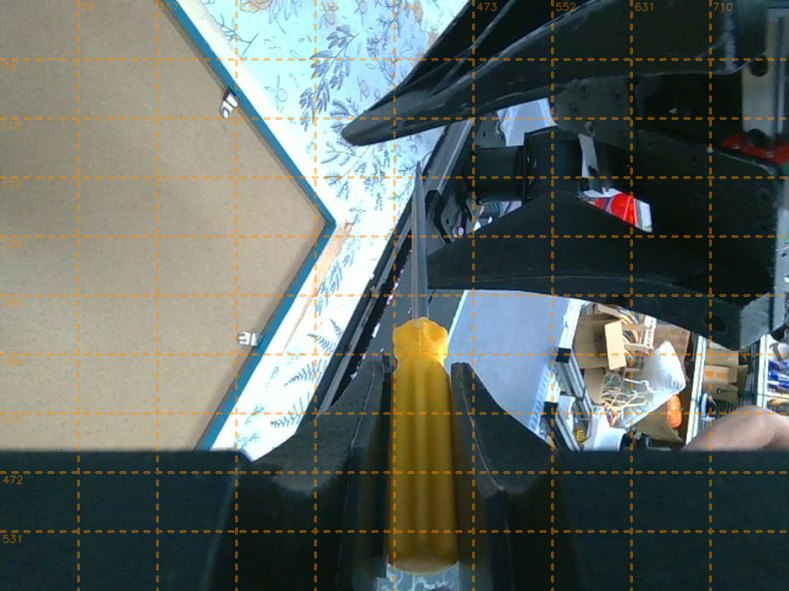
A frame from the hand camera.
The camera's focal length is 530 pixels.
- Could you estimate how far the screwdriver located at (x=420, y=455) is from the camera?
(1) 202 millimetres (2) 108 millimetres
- (2) 108 millimetres
